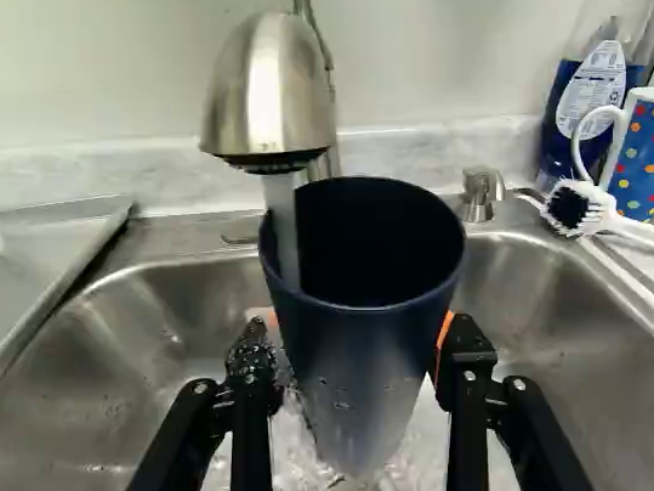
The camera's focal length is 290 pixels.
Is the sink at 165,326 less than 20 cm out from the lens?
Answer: no
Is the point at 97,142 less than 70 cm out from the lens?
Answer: yes
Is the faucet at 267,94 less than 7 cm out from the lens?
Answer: no
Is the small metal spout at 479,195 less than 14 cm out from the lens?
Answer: no
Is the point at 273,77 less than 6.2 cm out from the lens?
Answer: no
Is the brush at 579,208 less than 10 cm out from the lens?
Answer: no
